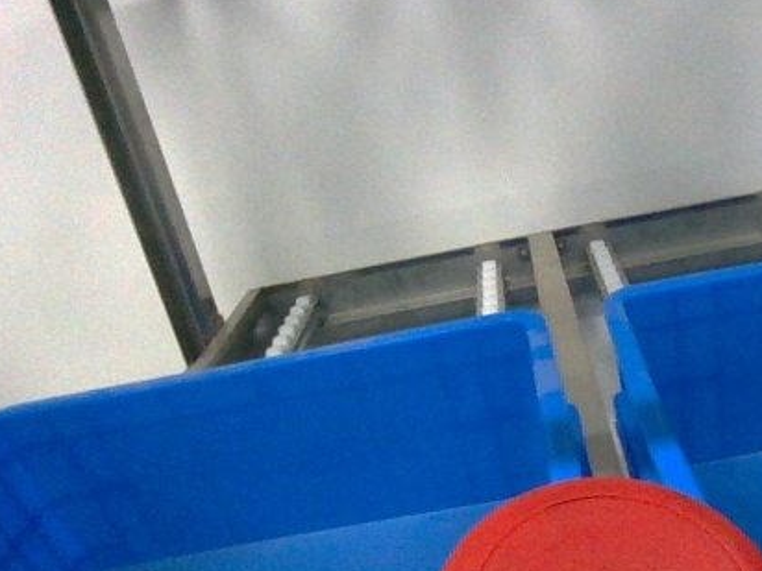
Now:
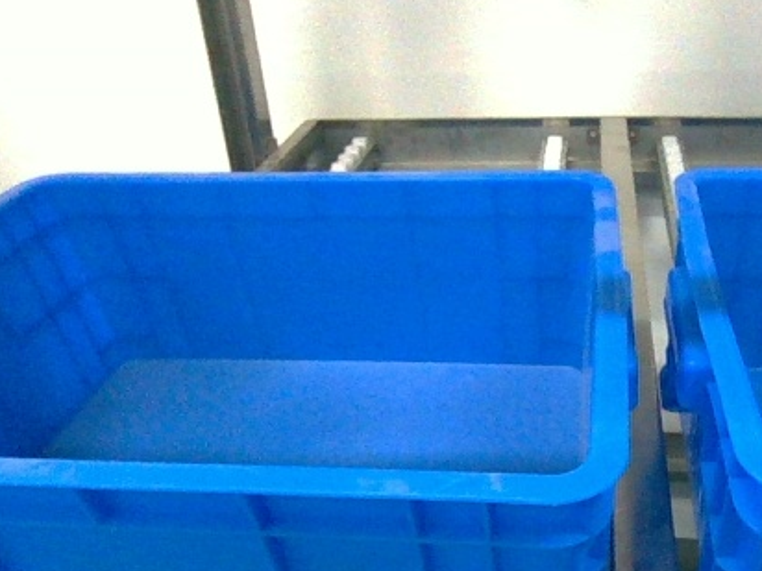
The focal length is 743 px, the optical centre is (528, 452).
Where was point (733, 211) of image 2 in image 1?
[663, 321]
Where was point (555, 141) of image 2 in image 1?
[489, 265]
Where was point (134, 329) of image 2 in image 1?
[102, 541]
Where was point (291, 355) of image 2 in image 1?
[263, 536]
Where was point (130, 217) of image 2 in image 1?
[82, 435]
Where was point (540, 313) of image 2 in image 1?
[501, 449]
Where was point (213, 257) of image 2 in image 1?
[170, 458]
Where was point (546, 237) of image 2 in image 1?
[491, 378]
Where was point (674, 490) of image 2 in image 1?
out of view
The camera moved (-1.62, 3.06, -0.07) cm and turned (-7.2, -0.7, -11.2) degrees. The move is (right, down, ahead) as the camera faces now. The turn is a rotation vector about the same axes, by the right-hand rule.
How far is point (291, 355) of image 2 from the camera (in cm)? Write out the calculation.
Match in image 1: (263, 536)
Lens distortion: small
Corrected for the turn = (263, 536) rotated by (7.2, 0.7, 11.2) degrees = (272, 391)
Disparity in y = 391 − 355 = 36 px
Pixels from centre = 391 − 452 = -61 px
Depth = (focal length × move down − pixels from centre × move ahead) ÷ disparity = (743 × 3.06 − (-61) × (-0.07)) ÷ 36 = (2273.58 − 4.27) ÷ 36 = 2269.31 ÷ 36 = 63.0 cm
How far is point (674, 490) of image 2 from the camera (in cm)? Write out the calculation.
Match in image 1: out of view, so can't triangulate
Estimated depth ≈ 49.6 cm
